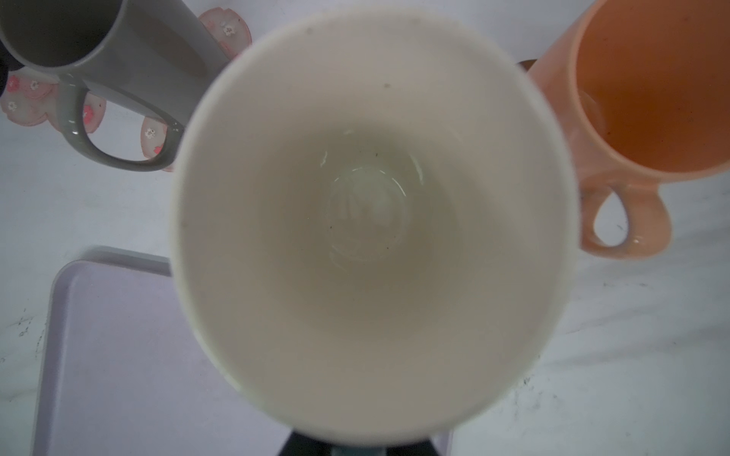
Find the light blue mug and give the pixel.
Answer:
(371,221)

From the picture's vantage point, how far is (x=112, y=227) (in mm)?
249

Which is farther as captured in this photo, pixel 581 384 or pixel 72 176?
pixel 72 176

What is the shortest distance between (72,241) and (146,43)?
23.4cm

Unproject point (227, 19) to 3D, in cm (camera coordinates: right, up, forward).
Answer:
(-12.1, 17.3, 23.8)

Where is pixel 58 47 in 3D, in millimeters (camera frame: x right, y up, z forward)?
(-169, 90, 144)

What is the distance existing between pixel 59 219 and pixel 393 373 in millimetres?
362

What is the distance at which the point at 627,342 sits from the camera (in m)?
0.205

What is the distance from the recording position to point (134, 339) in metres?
0.243

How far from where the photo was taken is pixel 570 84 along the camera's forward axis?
0.115m

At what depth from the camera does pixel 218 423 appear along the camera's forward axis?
0.235 m

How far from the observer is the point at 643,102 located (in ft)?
0.532

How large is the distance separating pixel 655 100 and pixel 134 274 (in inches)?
16.55

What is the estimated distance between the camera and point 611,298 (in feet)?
0.677

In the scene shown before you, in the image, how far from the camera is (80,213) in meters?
0.253

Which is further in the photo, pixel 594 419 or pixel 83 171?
pixel 83 171

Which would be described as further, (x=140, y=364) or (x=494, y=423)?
(x=140, y=364)

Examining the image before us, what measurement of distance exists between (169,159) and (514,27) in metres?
0.300
